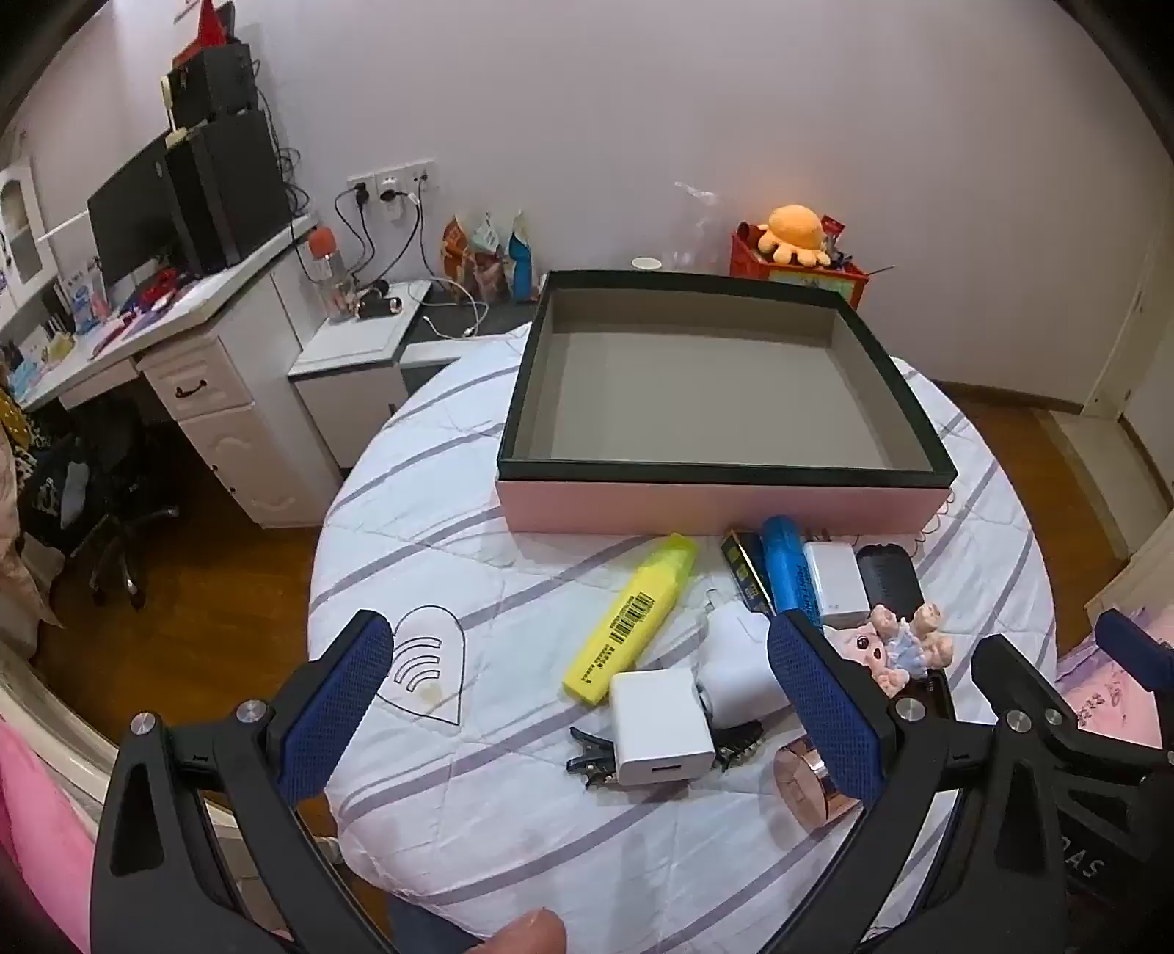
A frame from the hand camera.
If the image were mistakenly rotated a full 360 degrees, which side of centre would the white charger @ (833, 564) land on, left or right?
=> Right
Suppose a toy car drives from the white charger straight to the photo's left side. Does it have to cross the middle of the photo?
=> Yes
